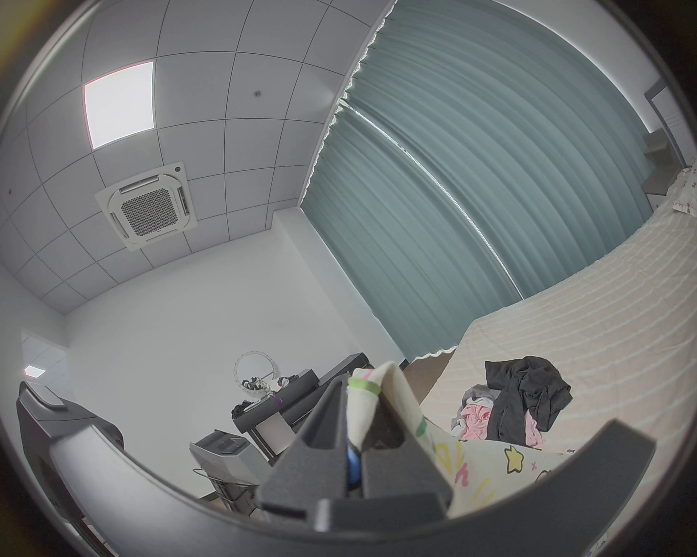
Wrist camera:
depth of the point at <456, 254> 145.8 centimetres
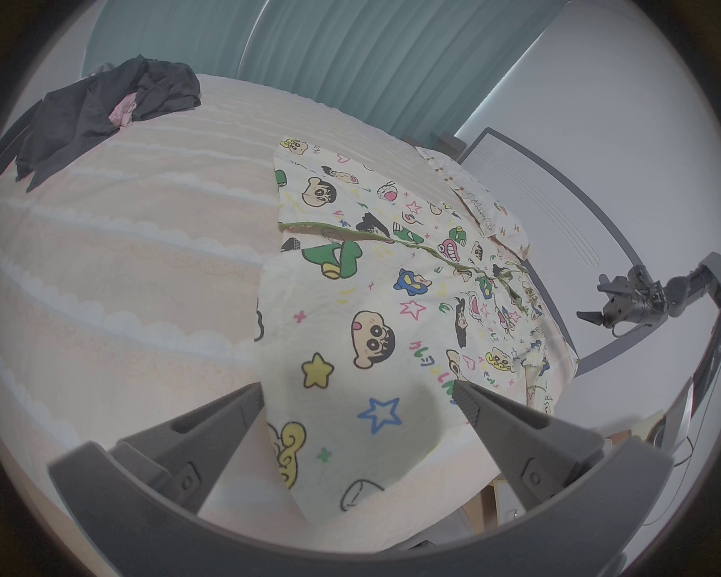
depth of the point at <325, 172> 26.6 centimetres
